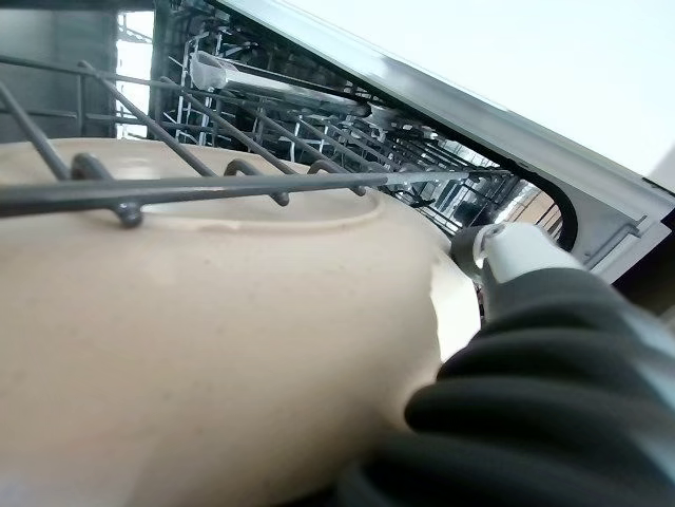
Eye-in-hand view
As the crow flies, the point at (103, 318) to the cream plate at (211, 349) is 2 cm.
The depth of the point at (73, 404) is 5 cm.
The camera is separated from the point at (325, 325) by 7 cm.
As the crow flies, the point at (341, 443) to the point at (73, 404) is 4 cm.
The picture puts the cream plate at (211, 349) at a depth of 6 cm.
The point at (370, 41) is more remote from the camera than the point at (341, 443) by 13 cm.
